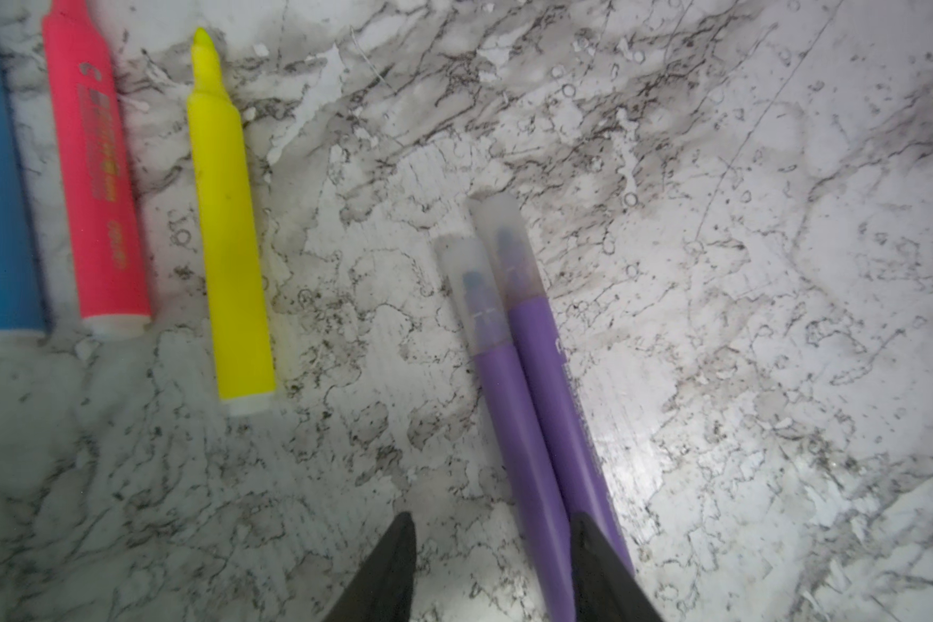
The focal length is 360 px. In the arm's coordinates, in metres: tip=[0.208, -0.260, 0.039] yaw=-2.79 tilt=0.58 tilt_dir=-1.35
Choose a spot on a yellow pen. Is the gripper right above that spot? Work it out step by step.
Yellow pen: at (244, 365)
Where the gripper would land: (482, 489)
Offset right in the image: about -0.074 m
Offset up in the image: about 0.041 m
Image right, in the arm's axes = (cos(yaw), sin(yaw)) = (cos(-2.79), sin(-2.79)) = (-0.939, -0.344)
Image up, in the arm's axes = (-sin(yaw), cos(yaw)) = (0.344, -0.939)
Move = offset right * image right + offset up * image up = -0.074 * (-0.939, -0.344) + 0.041 * (0.344, -0.939) = (0.084, -0.013) m
New position = tip + move = (0.208, -0.260) + (0.084, -0.013) = (0.292, -0.273) m
Length of the move = sqrt(0.084^2 + (-0.013)^2) = 0.085 m
Lined up (within 0.02 m)? 0.085 >= 0.02, so no
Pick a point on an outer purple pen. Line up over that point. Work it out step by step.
Outer purple pen: at (496, 212)
Where the gripper would land: (482, 489)
Offset right in the image: about 0.006 m
Offset up in the image: about 0.095 m
Image right, in the arm's axes = (cos(yaw), sin(yaw)) = (cos(-2.79), sin(-2.79)) = (-0.939, -0.344)
Image up, in the arm's axes = (-sin(yaw), cos(yaw)) = (0.344, -0.939)
Move = offset right * image right + offset up * image up = 0.006 * (-0.939, -0.344) + 0.095 * (0.344, -0.939) = (0.027, -0.091) m
New position = tip + move = (0.208, -0.260) + (0.027, -0.091) = (0.235, -0.351) m
Length of the move = sqrt(0.027^2 + (-0.091)^2) = 0.095 m
Lined up already (within 0.02 m)? 0.095 >= 0.02, so no
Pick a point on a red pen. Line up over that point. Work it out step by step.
Red pen: at (84, 98)
Where the gripper would land: (482, 489)
Offset right in the image: about -0.129 m
Offset up in the image: about 0.122 m
Image right, in the arm's axes = (cos(yaw), sin(yaw)) = (cos(-2.79), sin(-2.79)) = (-0.939, -0.344)
Image up, in the arm's axes = (-sin(yaw), cos(yaw)) = (0.344, -0.939)
Move = offset right * image right + offset up * image up = -0.129 * (-0.939, -0.344) + 0.122 * (0.344, -0.939) = (0.163, -0.070) m
New position = tip + move = (0.208, -0.260) + (0.163, -0.070) = (0.371, -0.330) m
Length of the move = sqrt(0.163^2 + (-0.070)^2) = 0.177 m
Lined up already (within 0.02 m)? 0.177 >= 0.02, so no
